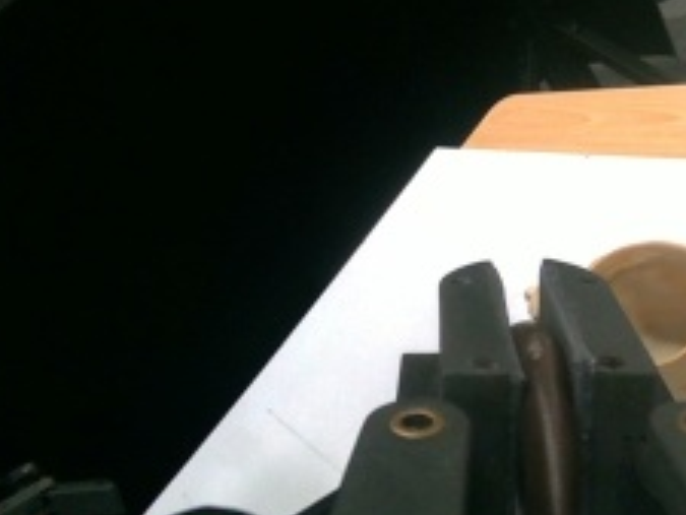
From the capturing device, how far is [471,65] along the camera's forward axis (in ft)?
4.963

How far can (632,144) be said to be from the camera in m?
0.499

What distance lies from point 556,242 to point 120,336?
0.927 metres

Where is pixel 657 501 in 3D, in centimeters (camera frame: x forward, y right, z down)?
(6.4, 3.3, 2.6)

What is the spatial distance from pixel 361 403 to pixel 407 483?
43.6cm

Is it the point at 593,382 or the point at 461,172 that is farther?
the point at 461,172

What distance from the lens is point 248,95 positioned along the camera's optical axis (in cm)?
126.5

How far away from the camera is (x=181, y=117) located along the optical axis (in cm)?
121.1

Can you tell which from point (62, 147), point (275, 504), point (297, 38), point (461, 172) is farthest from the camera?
point (297, 38)

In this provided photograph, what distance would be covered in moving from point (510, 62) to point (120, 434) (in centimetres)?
116.0

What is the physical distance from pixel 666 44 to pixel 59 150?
1224 millimetres

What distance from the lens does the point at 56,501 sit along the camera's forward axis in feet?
1.422

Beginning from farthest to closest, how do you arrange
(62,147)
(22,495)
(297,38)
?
(297,38) > (62,147) > (22,495)

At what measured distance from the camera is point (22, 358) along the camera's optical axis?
113.8cm

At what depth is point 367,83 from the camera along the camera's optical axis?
4.538 feet

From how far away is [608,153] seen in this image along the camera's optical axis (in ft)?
1.683

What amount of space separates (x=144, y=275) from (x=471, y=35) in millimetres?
874

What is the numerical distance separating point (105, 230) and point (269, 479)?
0.776 metres

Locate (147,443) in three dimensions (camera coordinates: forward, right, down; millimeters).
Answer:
(1254, -343, 337)

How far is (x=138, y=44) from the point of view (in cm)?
116.3

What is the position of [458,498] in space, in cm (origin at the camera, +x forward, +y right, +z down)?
(6.0, 1.1, 2.2)

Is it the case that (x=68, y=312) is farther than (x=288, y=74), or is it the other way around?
(x=288, y=74)

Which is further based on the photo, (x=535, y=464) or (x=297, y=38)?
(x=297, y=38)
